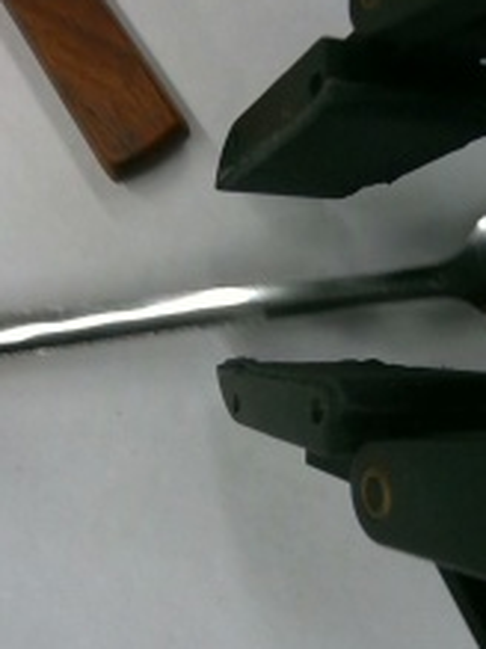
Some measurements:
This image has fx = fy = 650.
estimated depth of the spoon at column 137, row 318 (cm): 11.5
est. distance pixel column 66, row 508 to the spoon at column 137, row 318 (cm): 3.6
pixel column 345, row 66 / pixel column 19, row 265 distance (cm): 7.2
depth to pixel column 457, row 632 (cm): 11.3
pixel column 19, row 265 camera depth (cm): 11.6
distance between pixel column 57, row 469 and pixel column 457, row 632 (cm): 7.6
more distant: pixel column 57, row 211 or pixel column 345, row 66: pixel column 57, row 211
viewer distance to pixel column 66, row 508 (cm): 11.5
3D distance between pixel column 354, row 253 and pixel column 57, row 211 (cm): 5.4
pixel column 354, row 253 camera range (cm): 11.6
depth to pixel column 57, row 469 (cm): 11.5
